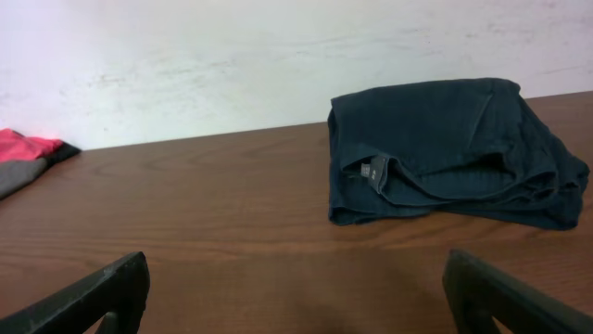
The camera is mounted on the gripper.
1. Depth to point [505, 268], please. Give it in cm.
Around 27.2 centimeters.
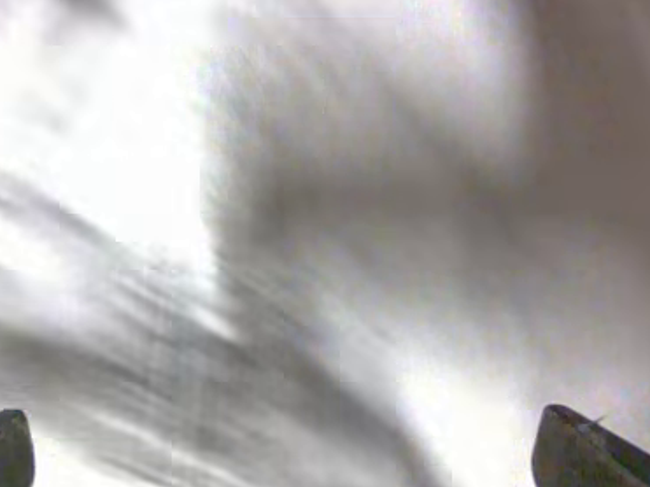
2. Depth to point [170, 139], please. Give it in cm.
Around 17.0 centimeters.
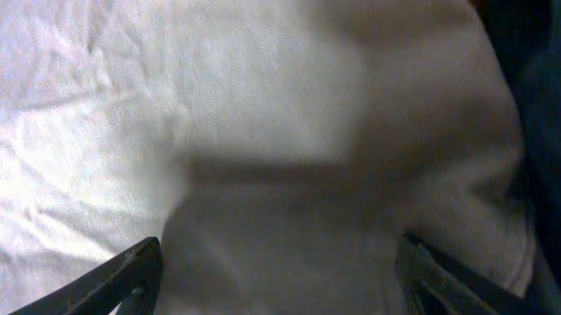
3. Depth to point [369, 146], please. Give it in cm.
Around 10.3 centimeters.
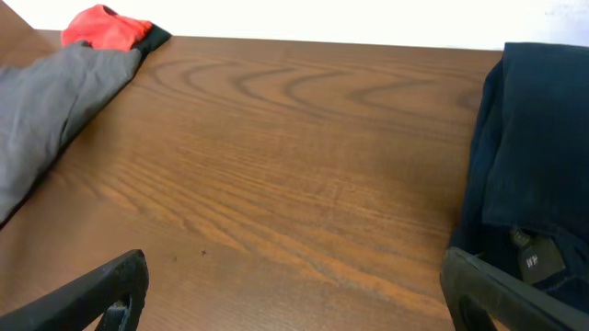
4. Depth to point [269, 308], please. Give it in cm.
Around 30.8 centimeters.
